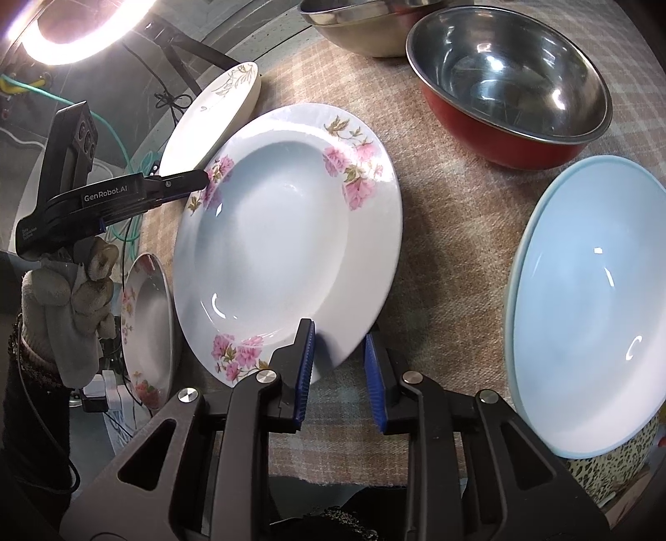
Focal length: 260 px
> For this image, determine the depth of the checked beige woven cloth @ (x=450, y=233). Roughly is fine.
129 mm
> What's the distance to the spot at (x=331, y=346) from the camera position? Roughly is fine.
122 mm
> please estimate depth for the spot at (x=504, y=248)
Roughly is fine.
114 mm
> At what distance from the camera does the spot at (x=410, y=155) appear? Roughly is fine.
146 mm
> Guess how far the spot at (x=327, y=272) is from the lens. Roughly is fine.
143 mm
